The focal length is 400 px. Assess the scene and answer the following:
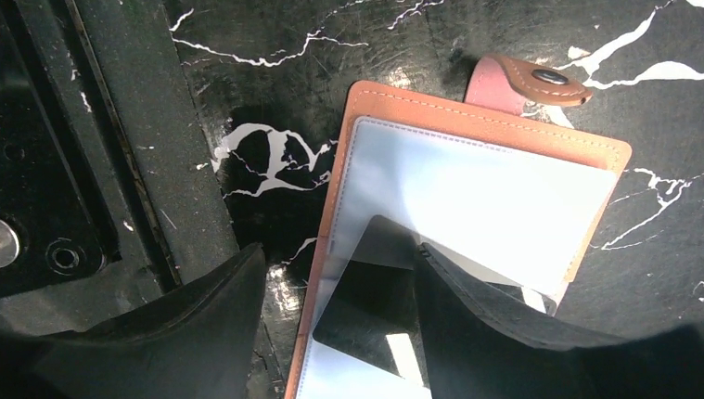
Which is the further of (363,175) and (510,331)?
(363,175)

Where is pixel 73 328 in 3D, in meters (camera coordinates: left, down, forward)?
(0.114, 0.052, 0.160)

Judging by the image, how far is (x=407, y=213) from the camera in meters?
0.15

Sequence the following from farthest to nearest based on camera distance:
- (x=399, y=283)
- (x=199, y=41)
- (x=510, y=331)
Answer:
(x=399, y=283) > (x=199, y=41) > (x=510, y=331)

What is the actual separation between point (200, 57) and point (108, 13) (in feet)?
0.11

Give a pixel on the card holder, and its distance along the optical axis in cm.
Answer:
(482,125), 14.5 cm

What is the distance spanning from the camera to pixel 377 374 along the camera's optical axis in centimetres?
16.5

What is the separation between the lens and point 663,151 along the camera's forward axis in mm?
157

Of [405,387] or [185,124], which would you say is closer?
[185,124]

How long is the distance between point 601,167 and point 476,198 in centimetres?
4.8

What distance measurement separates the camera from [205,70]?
13.5 centimetres

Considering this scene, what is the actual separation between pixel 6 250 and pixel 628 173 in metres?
0.24

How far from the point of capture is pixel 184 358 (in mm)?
72

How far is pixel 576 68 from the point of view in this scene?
0.477ft

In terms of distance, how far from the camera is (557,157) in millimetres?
151

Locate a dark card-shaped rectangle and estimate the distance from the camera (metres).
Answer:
(371, 292), 0.157 metres

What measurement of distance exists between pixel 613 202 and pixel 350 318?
0.12 metres

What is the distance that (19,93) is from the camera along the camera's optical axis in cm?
13.0

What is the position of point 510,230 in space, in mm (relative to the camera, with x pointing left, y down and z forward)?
(-62, 12, 160)
